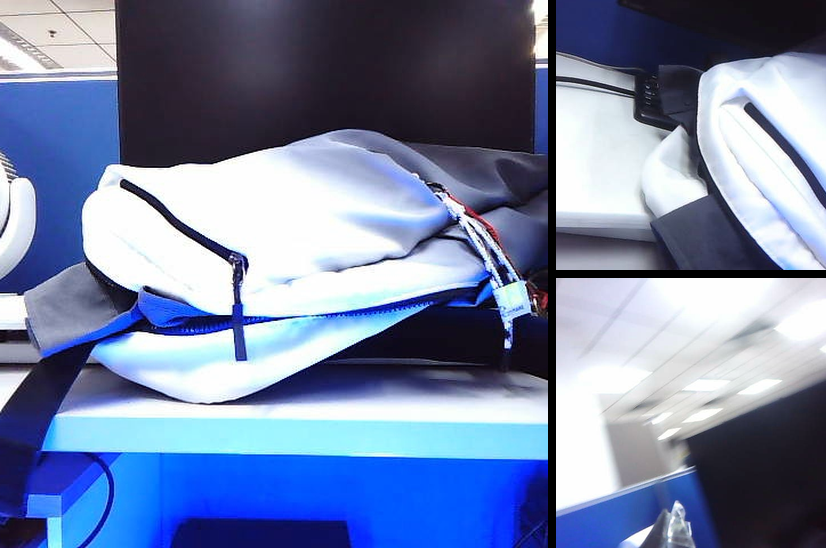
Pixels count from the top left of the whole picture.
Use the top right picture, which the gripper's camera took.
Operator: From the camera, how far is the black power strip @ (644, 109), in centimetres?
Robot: approx. 51.3 centimetres
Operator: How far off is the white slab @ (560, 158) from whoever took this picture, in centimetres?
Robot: approx. 36.1 centimetres
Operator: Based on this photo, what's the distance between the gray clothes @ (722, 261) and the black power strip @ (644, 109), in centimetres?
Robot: approx. 29.0 centimetres
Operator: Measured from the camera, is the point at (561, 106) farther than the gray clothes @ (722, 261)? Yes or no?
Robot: yes
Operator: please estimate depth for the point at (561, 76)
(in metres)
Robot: approx. 0.539 metres
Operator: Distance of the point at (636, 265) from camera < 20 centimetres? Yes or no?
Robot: no
